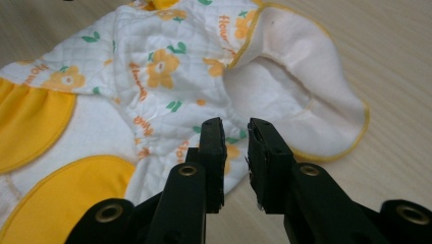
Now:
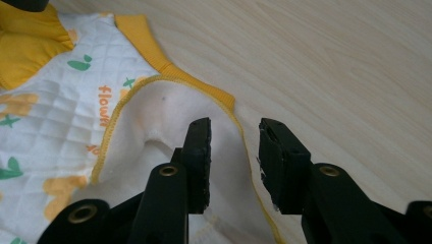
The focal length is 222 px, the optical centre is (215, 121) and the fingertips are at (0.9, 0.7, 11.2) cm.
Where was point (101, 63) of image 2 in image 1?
[220, 1]
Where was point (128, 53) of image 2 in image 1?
out of view
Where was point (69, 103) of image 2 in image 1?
[201, 23]
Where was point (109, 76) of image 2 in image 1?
[227, 9]
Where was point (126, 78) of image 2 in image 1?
[241, 10]
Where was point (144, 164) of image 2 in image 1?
[249, 73]
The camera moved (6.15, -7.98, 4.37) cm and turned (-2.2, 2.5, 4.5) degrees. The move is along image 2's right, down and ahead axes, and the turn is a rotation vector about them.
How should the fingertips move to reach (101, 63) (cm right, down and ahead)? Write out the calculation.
Match in image 1: (220, 1)
Lens distortion: small
Corrected for the turn = (220, 1) rotated by (2.2, -2.5, -4.5) degrees = (200, -10)
Parallax in x = 200 - 101 = 99 px
Pixels from centre = 200 - 215 = -15 px
Depth = (focal length * move right - pixels from centre * move ahead) / parallax = (222 * 6.15 - (-15) * 4.37) / 99 = (1365.3 - (-65.55)) / 99 = 1430.85 / 99 = 14.5 cm
Right of the camera = (x - centre x) * depth / focal length = (101 - 215) * 14.5 / 222 = -7.4 cm
Down from the camera = (y - centre y) * depth / focal length = (63 - 121) * 14.5 / 222 = -3.8 cm
From the fingertips = (right, down, depth) - fingertips = (-7.4, -3.8, 14.5) - (0.9, 0.7, 11.2) = (-8.3, -4.5, 3.3) cm
Between the fingers? no
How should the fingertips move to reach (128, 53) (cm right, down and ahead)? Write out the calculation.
Match in image 1: out of view, so can't triangulate
Estimated depth ~ 15.7 cm
Right of the camera = (x - centre x) * depth / focal length = (128 - 215) * 15.7 / 222 = -6.2 cm
Down from the camera = (y - centre y) * depth / focal length = (53 - 121) * 15.7 / 222 = -4.8 cm
From the fingertips = (right, down, depth) - fingertips = (-6.2, -4.8, 15.7) - (0.9, 0.7, 11.2) = (-7.1, -5.5, 4.5) cm
Between the fingers? no
